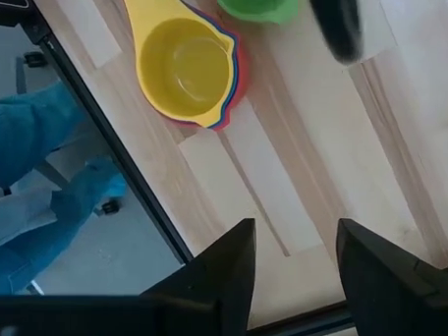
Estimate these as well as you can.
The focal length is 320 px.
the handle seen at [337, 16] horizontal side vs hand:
Right.
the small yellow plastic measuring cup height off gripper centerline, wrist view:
6 centimeters up.
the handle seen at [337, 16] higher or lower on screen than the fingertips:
Higher.
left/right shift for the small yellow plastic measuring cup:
8 centimeters to the left.
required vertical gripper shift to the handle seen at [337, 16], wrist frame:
9 centimeters up.
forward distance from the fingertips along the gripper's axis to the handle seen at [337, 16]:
19 centimeters.
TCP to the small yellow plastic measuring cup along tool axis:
19 centimeters.
